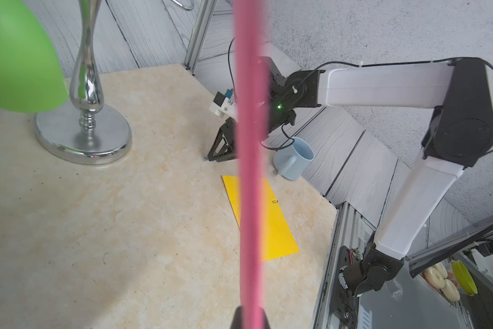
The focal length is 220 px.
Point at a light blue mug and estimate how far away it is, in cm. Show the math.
Position in the image: (293, 158)
Endpoints: (282, 149), (305, 169)
Apparent size = √((305 − 282)² + (169 − 149)²) = 30 px
Physical size ≈ 8.7 cm
Distance = focal length × physical size ÷ apparent size = 220 × 8.7 ÷ 30 = 63.8 cm
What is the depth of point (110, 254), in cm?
32.0
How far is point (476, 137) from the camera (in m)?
0.291
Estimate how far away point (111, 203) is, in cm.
36.2
